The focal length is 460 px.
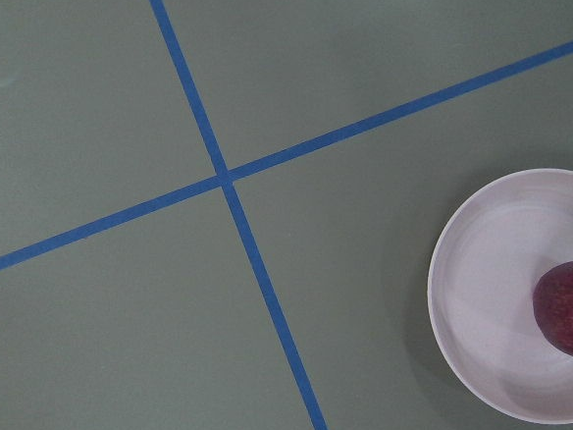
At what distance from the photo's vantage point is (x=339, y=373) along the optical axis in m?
0.372

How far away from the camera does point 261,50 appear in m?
0.394

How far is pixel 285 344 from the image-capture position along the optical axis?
14.67 inches

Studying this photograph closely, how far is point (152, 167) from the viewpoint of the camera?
0.383m

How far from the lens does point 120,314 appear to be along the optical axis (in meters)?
0.372

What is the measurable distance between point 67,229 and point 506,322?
37.1 cm

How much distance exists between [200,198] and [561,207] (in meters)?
0.301

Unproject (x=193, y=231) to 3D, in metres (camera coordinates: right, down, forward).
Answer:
(-0.077, 0.014, 0.379)

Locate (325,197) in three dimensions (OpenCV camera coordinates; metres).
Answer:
(0.033, -0.014, 0.384)

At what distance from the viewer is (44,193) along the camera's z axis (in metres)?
0.379

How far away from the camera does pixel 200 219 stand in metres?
0.380

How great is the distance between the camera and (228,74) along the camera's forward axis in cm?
39.1

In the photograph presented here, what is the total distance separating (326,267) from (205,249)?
0.333 feet

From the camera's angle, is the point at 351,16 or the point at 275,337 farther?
the point at 351,16

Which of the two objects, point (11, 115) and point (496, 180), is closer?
point (496, 180)

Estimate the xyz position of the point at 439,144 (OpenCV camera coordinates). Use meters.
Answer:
(0.130, -0.060, 0.390)

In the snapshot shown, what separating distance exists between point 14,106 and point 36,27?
7.0cm

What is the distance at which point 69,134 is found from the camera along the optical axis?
0.384m

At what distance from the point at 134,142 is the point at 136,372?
18.9 centimetres

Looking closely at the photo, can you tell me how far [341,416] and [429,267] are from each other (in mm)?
142

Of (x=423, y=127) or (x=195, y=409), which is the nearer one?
(x=195, y=409)
